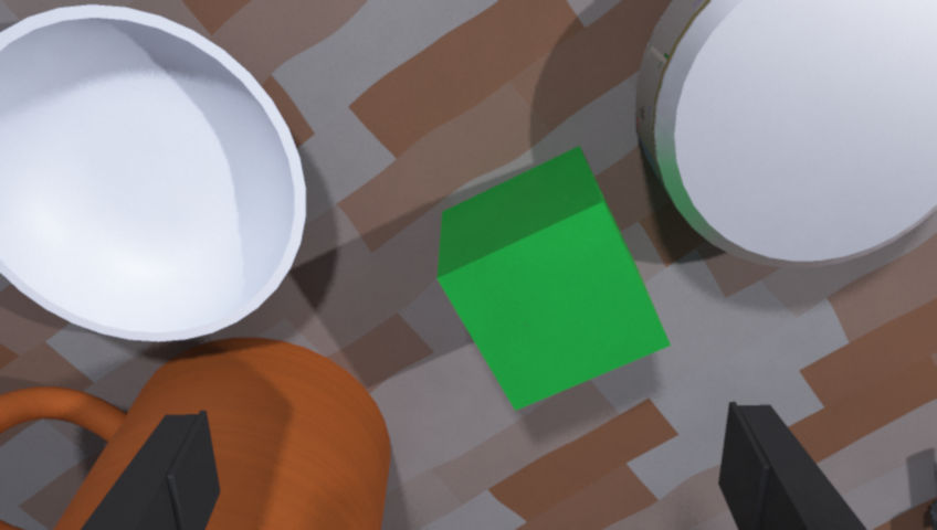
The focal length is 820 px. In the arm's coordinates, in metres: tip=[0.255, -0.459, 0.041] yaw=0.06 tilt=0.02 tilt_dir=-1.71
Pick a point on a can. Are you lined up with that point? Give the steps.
Can: at (793, 123)
Spot straight below the gripper: (468, 195)
Gap right in the picture ≈ 0.081 m
Gap up in the picture ≈ 0.031 m
Picture right, in the arm's axes = (cos(yaw), sin(yaw)) = (cos(0.06), sin(0.06)) = (0.998, 0.060)
Picture up, in the arm's axes = (-sin(yaw), cos(yaw)) = (-0.060, 0.998)
Move = gap right × picture right + gap up × picture up = 0.081 × (0.998, 0.060) + 0.031 × (-0.060, 0.998) = (0.079, 0.036) m
New position = tip + move = (0.255, -0.459) + (0.079, 0.036) = (0.334, -0.423) m
Length of the move = √(0.079² + 0.036²) = 0.087 m
Lined up (within 0.02 m)? 0.087 ≥ 0.02, so no
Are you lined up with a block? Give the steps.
Block: at (546, 281)
Spot straight below the gripper: (468, 195)
Gap right in the picture ≈ 0.020 m
Gap up in the picture ≈ -0.006 m
Picture right, in the arm's axes = (cos(yaw), sin(yaw)) = (cos(0.06), sin(0.06)) = (0.998, 0.060)
Picture up, in the arm's axes = (-sin(yaw), cos(yaw)) = (-0.060, 0.998)
Move = gap right × picture right + gap up × picture up = 0.020 × (0.998, 0.060) + (-0.006) × (-0.060, 0.998) = (0.020, -0.005) m
New position = tip + move = (0.255, -0.459) + (0.020, -0.005) = (0.275, -0.464) m
Length of the move = √(0.020² + (-0.005)²) = 0.021 m
Lined up (within 0.02 m)? 0.021 ≥ 0.02, so no
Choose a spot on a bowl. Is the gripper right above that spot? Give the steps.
Bowl: at (140, 176)
Spot straight below the gripper: (468, 195)
Gap right in the picture ≈ -0.097 m
Gap up in the picture ≈ 0.009 m
Picture right, in the arm's axes = (cos(yaw), sin(yaw)) = (cos(0.06), sin(0.06)) = (0.998, 0.060)
Picture up, in the arm's axes = (-sin(yaw), cos(yaw)) = (-0.060, 0.998)
Move = gap right × picture right + gap up × picture up = -0.097 × (0.998, 0.060) + 0.009 × (-0.060, 0.998) = (-0.097, 0.003) m
New position = tip + move = (0.255, -0.459) + (-0.097, 0.003) = (0.158, -0.456) m
Length of the move = √((-0.097)² + 0.003²) = 0.097 m
Lined up (within 0.02 m)? 0.097 ≥ 0.02, so no
